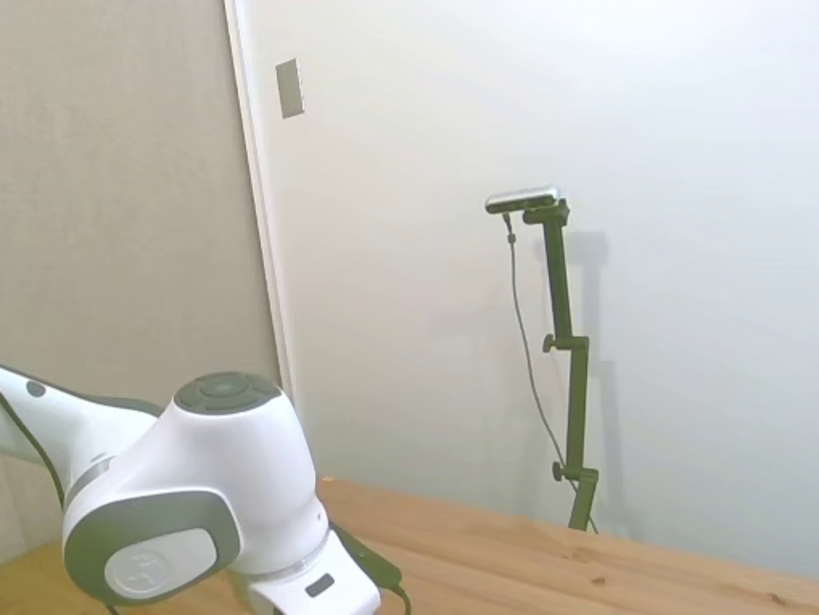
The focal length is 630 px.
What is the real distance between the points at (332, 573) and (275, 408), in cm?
13.2
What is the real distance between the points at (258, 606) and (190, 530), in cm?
10.2
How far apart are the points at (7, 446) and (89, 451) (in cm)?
6.2
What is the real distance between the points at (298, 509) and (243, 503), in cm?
4.2
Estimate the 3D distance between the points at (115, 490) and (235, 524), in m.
0.081
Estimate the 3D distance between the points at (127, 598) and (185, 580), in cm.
3.7
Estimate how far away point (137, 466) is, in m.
0.407
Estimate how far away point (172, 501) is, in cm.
39.8
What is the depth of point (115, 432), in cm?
47.3
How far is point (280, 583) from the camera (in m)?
0.452
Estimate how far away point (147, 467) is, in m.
0.405
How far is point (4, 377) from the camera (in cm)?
45.3
